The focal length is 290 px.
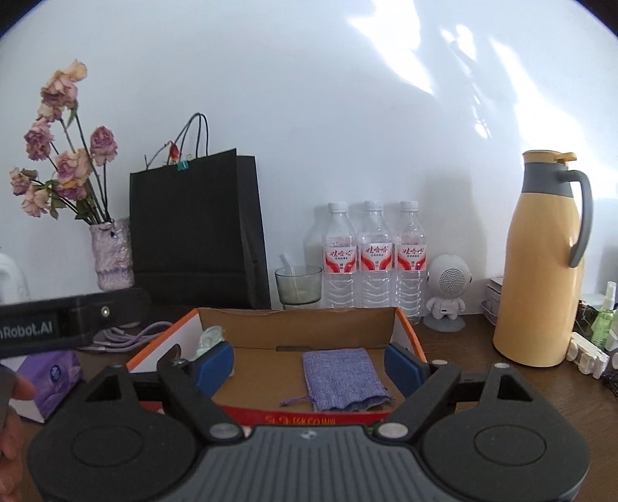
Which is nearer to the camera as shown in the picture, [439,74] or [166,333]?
[166,333]

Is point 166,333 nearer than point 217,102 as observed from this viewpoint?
Yes

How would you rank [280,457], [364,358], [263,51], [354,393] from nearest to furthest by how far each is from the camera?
[280,457] < [354,393] < [364,358] < [263,51]

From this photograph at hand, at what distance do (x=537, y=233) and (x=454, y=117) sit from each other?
288mm

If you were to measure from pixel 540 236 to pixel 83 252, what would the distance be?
39.80 inches

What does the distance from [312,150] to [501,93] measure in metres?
0.424

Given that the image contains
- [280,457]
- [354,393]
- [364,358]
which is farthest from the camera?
[364,358]

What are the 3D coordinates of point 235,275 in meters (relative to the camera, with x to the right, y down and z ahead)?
(-0.122, -0.004, 0.456)

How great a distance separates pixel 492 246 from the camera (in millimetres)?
492

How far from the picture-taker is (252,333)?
44.6 centimetres

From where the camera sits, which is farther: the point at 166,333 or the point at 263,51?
the point at 263,51

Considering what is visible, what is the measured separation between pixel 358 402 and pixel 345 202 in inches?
12.98

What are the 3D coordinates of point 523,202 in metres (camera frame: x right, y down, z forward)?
(0.307, -0.110, 0.321)

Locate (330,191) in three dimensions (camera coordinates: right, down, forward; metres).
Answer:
(0.037, -0.159, 0.511)

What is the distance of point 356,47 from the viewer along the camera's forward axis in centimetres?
42.3

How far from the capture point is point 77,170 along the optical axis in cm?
36.9

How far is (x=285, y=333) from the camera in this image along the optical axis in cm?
43.9

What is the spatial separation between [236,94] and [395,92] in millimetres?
311

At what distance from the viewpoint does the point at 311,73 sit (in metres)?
0.450

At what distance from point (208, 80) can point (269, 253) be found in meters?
0.402

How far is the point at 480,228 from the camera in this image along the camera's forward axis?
0.488 metres

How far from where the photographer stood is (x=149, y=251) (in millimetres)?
477

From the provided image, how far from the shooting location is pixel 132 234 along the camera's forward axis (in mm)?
473
